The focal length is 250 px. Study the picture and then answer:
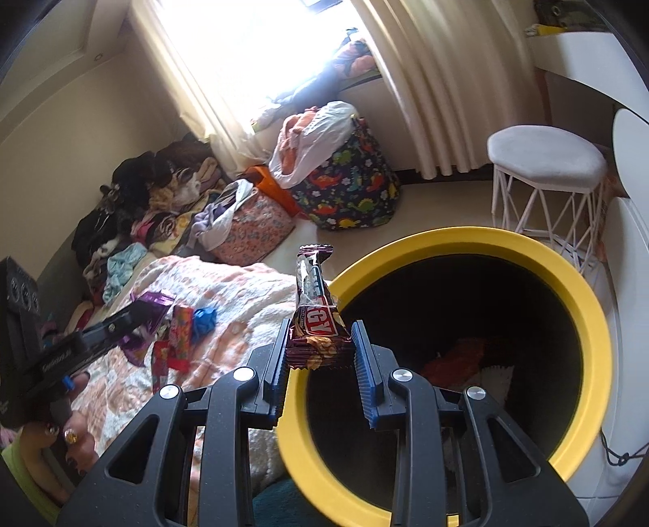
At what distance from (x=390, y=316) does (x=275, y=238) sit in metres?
1.310

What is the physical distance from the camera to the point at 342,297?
24.6cm

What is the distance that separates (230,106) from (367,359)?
179.8cm

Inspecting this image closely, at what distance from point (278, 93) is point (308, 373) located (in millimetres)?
1710

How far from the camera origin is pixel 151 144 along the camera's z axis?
188.9cm

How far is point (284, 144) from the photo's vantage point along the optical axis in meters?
1.049

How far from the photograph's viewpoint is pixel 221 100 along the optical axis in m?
1.299

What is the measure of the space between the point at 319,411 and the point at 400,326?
14.2cm

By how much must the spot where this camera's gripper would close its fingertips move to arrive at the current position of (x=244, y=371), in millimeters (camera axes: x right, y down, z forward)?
(-28, 0, -52)

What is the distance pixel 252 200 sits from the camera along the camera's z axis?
1.424 m

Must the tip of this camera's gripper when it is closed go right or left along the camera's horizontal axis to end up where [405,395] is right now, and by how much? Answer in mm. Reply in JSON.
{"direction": "right", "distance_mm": 26}

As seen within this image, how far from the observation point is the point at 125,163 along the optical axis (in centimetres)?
136.0

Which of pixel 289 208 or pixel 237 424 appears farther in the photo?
pixel 289 208

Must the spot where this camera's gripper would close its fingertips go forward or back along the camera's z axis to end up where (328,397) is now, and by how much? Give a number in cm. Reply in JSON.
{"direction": "forward", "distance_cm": 8.0}

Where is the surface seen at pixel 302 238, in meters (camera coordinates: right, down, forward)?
(-0.120, -0.163, 1.456)

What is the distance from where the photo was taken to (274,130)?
4.920 feet

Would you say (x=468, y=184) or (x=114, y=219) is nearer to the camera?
(x=468, y=184)

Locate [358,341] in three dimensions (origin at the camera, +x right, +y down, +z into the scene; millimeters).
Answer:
(15, 32, 101)

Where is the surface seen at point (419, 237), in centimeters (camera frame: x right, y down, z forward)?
(10.0, -3.0, 24.3)

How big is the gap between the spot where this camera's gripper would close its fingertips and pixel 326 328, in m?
0.025

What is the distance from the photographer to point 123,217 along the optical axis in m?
1.301

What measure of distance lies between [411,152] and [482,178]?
39.4cm

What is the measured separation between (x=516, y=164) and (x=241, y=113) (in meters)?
1.658

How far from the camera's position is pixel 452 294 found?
247 mm

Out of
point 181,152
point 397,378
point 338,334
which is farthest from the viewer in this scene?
point 181,152

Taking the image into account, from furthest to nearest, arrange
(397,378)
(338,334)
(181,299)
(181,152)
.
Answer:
(181,152)
(181,299)
(338,334)
(397,378)
